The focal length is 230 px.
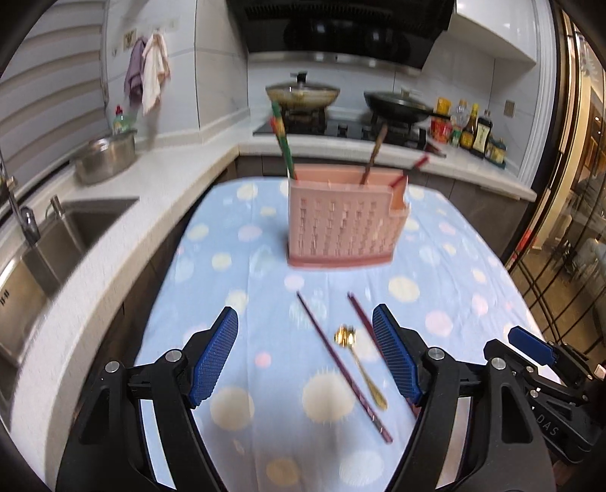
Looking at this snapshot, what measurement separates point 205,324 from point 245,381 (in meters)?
0.096

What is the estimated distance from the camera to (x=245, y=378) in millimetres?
231

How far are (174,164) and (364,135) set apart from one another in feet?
2.199

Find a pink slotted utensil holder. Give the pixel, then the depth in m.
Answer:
[341, 223], 0.318 m

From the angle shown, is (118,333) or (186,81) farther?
(186,81)

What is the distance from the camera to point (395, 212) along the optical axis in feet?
1.049

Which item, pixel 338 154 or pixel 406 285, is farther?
pixel 338 154

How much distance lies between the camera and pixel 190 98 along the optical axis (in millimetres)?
598

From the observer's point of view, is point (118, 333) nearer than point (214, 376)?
No

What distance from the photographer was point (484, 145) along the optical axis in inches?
32.59

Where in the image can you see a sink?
(57, 242)

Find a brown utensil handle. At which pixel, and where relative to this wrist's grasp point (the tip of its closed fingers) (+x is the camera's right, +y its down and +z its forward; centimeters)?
(374, 154), offset (10.6, -17.0, 18.8)

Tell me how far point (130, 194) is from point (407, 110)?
97.1 centimetres

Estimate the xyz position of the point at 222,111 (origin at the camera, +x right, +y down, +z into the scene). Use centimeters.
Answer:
(-34.1, -56.3, 81.4)

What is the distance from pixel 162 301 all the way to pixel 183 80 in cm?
71.0

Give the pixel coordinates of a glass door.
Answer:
(568, 227)

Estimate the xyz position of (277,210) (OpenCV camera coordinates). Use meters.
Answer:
(-0.055, -0.073, 0.487)

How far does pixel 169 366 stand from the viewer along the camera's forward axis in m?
0.064

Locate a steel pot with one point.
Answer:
(106,158)

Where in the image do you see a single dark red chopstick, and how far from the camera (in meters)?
(344, 371), 0.244 meters

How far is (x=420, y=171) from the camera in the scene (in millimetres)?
717

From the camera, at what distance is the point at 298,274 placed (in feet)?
1.180

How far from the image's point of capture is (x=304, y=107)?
2.649ft
